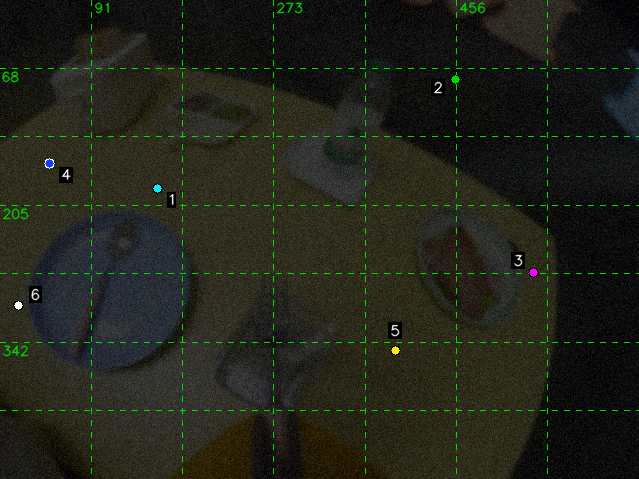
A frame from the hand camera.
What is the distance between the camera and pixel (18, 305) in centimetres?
28.2

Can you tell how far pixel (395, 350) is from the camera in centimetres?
36.6

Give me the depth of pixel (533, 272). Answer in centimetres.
50.1

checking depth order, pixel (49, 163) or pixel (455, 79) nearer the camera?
pixel (49, 163)

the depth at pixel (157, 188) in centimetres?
42.0

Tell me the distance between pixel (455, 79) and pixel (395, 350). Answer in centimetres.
54.1

